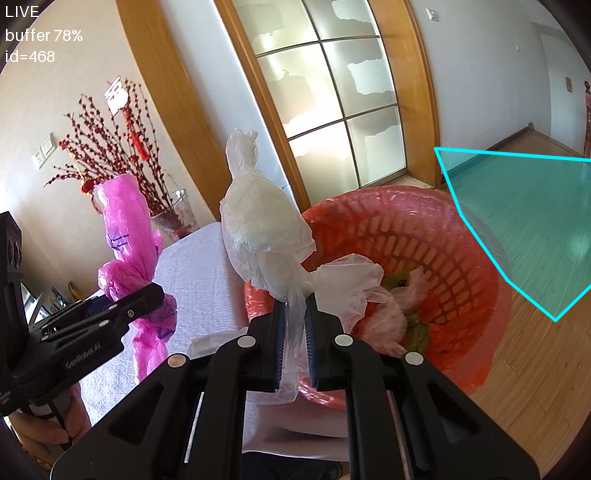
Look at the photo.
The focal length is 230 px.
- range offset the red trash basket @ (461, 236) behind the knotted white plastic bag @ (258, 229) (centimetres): 12.2
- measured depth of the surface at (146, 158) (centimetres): 33.7
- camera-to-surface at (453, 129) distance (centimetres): 114.0
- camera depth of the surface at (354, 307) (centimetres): 12.6
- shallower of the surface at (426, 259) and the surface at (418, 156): surface at (426, 259)
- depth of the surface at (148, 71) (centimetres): 52.6
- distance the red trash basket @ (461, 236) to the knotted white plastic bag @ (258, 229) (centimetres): 25.6
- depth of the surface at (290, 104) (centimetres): 106.1
